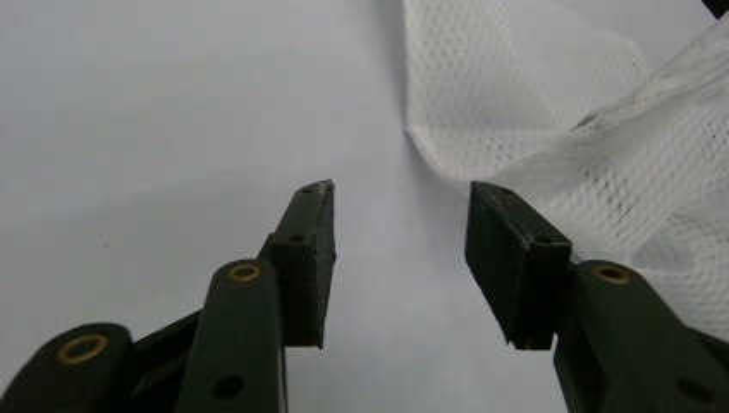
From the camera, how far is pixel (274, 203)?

It's roughly 0.159 meters from the lens.

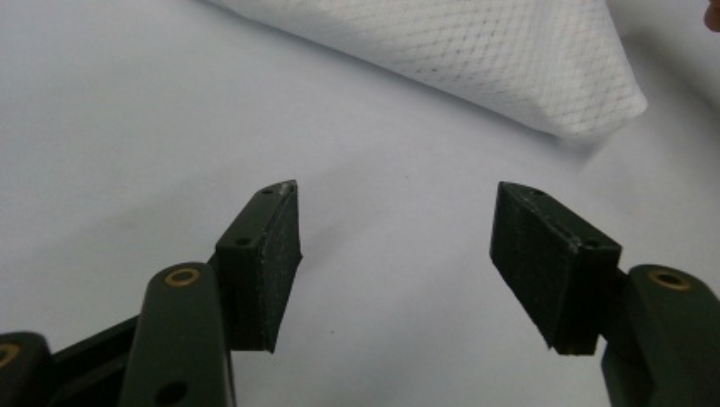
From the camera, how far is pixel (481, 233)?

It's roughly 0.170 meters from the lens.

